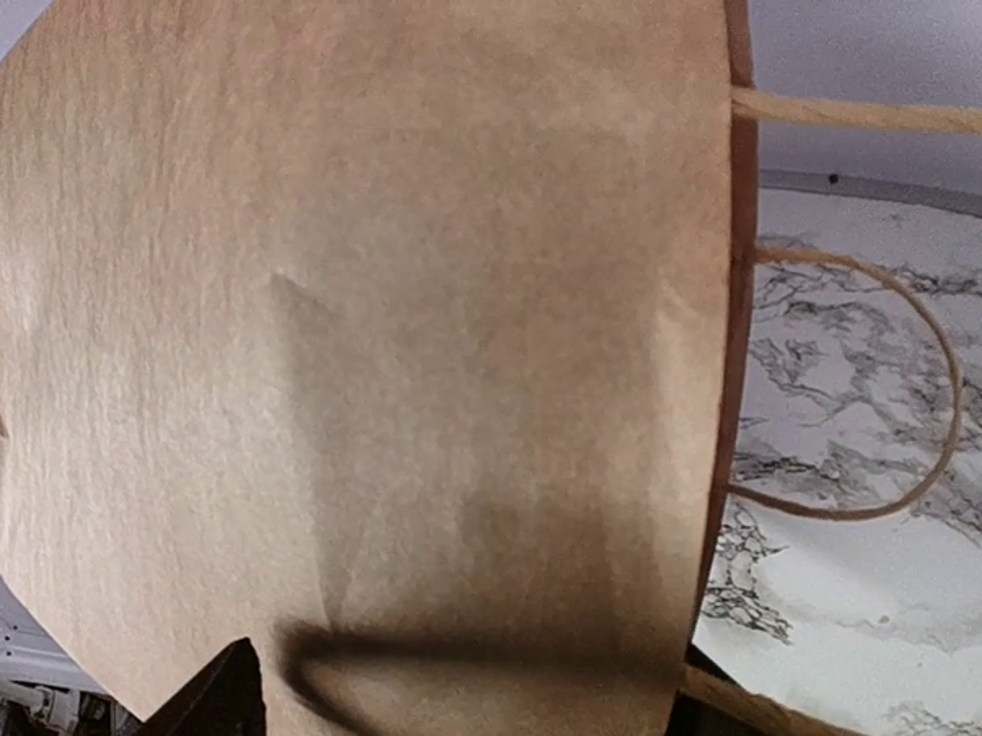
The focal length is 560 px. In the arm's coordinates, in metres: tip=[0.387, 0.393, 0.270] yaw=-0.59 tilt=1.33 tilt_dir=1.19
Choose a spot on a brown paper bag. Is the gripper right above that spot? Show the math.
Brown paper bag: pixel (357, 280)
Going straight down, the gripper lands at: (453, 670)
Gap right in the image ≈ 0.025 m, after correcting for the viewing angle (in raw pixels, the point is left of the landing spot)
Gap up in the image ≈ 0.043 m
Image right, in the arm's axes = (cos(yaw), sin(yaw)) = (cos(-0.59), sin(-0.59)) = (0.831, -0.556)
Image up, in the arm's axes = (-sin(yaw), cos(yaw)) = (0.556, 0.831)
Move = gap right × image right + gap up × image up = 0.025 × (0.831, -0.556) + 0.043 × (0.556, 0.831) = (0.045, 0.022) m
Goal = tip + move = (0.387, 0.393) + (0.045, 0.022) = (0.432, 0.415) m
Distance to move = √(0.045² + 0.022²) = 0.050 m
Lined up (within 0.02 m)? 0.050 ≥ 0.02, so no
